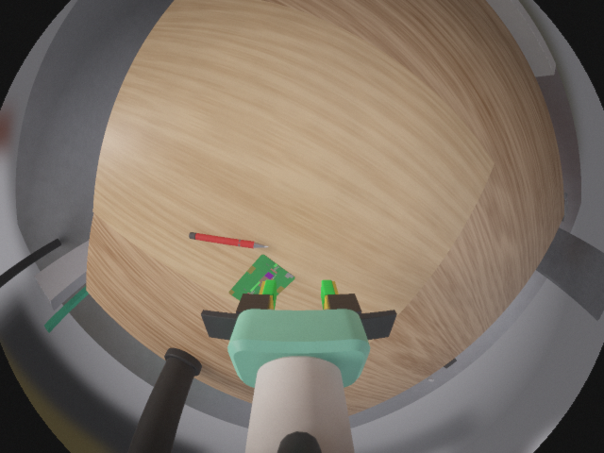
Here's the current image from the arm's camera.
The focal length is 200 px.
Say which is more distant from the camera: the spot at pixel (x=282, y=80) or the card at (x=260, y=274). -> That would be the card at (x=260, y=274).
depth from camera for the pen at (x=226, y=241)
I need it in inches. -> The camera is 8.9 in from the pen at (x=226, y=241).
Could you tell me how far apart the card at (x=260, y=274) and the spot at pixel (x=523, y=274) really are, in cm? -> 65.0 cm or so.
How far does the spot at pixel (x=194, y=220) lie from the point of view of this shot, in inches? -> Maybe 8.9 in.
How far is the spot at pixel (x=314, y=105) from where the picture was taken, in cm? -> Around 18.6 cm.
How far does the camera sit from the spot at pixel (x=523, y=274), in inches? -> It's about 11.4 in away.
